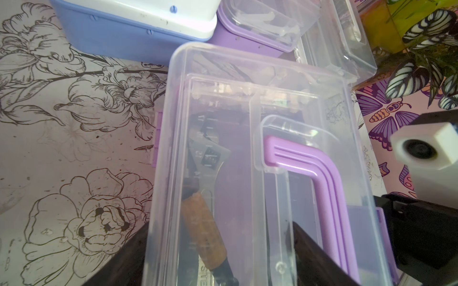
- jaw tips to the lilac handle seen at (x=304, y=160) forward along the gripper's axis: 2.1 cm
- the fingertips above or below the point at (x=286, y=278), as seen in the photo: above
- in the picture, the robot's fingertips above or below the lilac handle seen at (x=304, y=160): below
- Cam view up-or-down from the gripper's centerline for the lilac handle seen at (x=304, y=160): up
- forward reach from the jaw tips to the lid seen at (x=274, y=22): 21.2 cm
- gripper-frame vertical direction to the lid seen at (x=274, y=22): up
